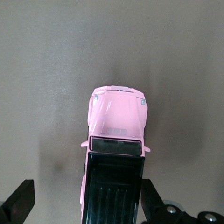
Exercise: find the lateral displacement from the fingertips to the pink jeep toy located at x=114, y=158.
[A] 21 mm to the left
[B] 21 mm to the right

B

